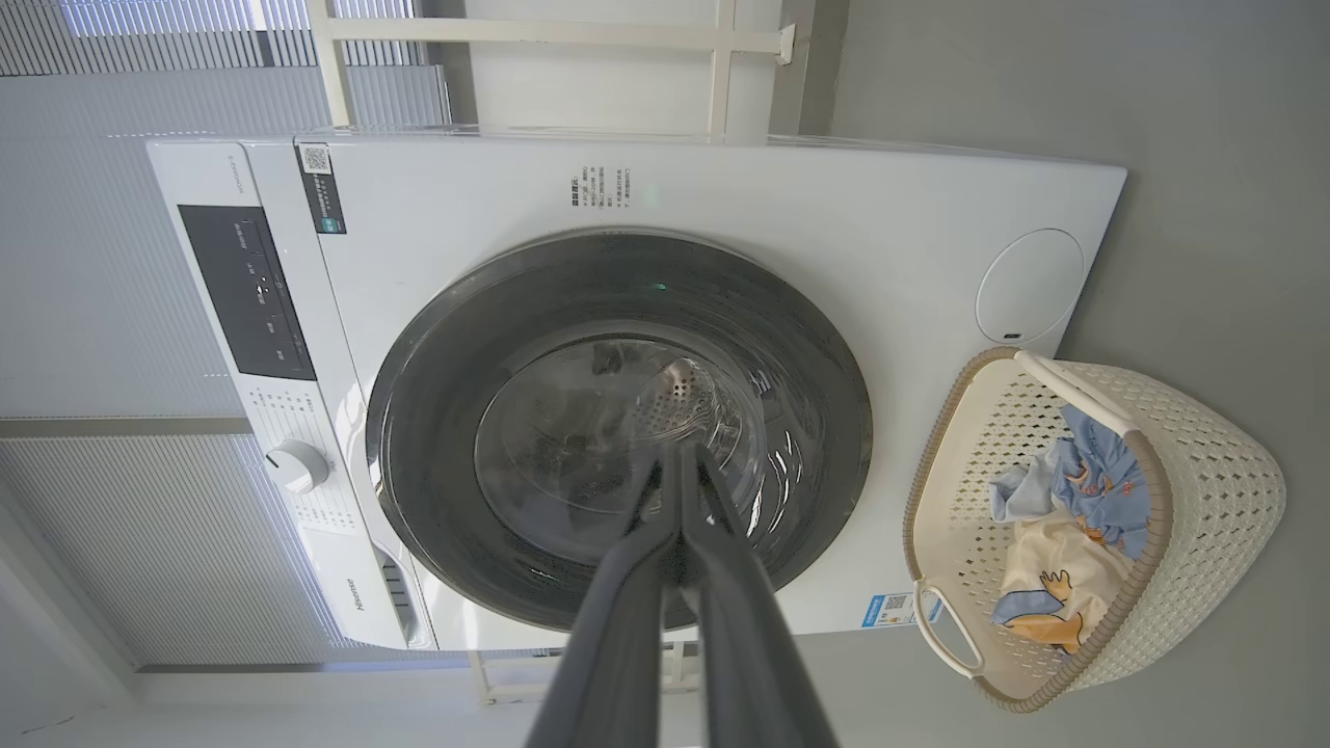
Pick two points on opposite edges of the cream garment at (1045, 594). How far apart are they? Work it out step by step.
Actual size ≈ 10.5 cm
Endpoints: (1022, 635), (1082, 531)
Size in pixels = √((1082 − 1022)² + (635 − 531)²) = 120 px
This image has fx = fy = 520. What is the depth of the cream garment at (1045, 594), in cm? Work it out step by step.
Distance = focal length × actual size ÷ size in pixels = 520 × 10.5 ÷ 120 = 45.5 cm
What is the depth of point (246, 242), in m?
0.392
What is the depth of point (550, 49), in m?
1.108
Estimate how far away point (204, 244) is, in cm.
39.0
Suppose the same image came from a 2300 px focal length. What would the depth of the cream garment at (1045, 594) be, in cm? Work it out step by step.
Distance = focal length × actual size ÷ size in pixels = 2300 × 10.5 ÷ 120 = 201.2 cm
